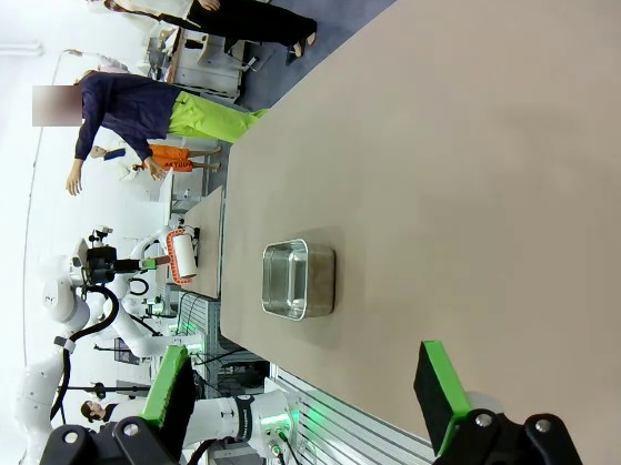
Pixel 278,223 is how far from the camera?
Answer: 0.85 metres
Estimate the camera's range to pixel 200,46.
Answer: 3.50 metres
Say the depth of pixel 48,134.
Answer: 3.95 metres
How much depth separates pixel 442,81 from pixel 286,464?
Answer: 0.55 metres
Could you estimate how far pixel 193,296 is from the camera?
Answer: 2.50 metres
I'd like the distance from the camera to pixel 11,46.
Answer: 3.64 metres
